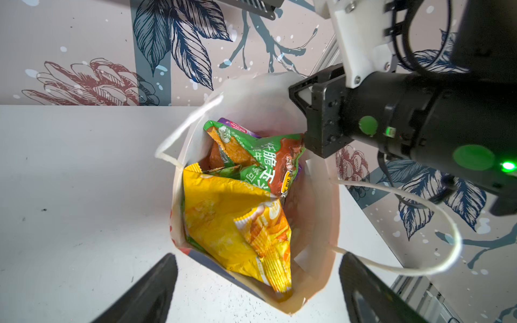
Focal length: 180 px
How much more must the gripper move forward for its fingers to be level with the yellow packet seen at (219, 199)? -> Around 8.1 centimeters forward.
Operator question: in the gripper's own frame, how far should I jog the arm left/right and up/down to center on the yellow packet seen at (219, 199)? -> Shift 3.5 centimeters to the left and 2.6 centimeters down.
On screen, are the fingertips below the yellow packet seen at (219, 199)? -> Yes.
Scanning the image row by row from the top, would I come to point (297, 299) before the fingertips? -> No.
